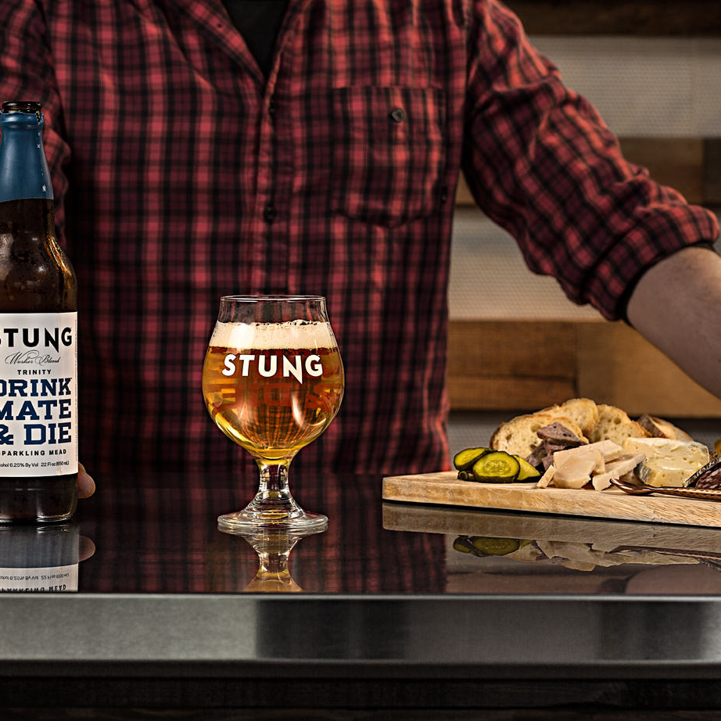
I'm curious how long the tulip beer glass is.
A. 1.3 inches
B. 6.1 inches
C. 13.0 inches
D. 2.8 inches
B. 6.1 inches
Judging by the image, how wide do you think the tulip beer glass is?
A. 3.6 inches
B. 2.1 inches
A. 3.6 inches
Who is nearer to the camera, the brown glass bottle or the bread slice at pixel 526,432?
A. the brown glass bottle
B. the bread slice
A. the brown glass bottle
